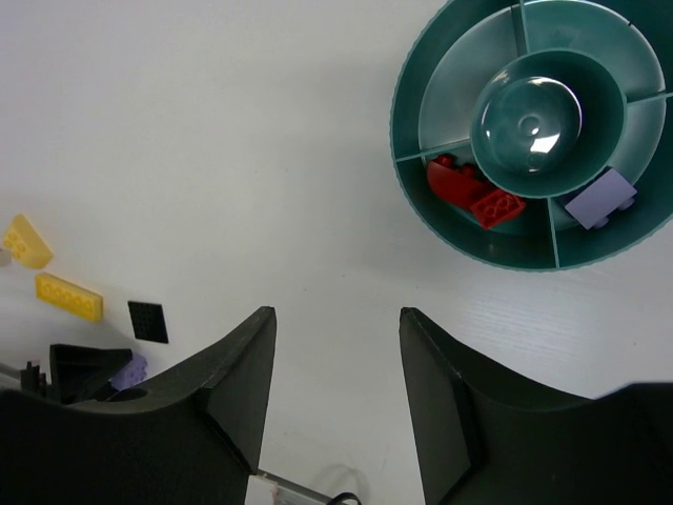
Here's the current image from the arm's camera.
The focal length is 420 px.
Which one's nearer, the spot at pixel 519,199 or the spot at pixel 583,183? the spot at pixel 583,183
Between the spot at pixel 271,344 and the spot at pixel 456,320, what's the distance? Spell it out. twenty-three centimetres
Estimate the camera's range to the spot at pixel 434,355. Spell it out. ten centimetres
From the camera, how far is the spot at pixel 271,344? Spell it out. fourteen centimetres
Along the camera's viewing axis, how much farther is the spot at pixel 151,250 than the spot at pixel 456,320? Spell it out. ten centimetres
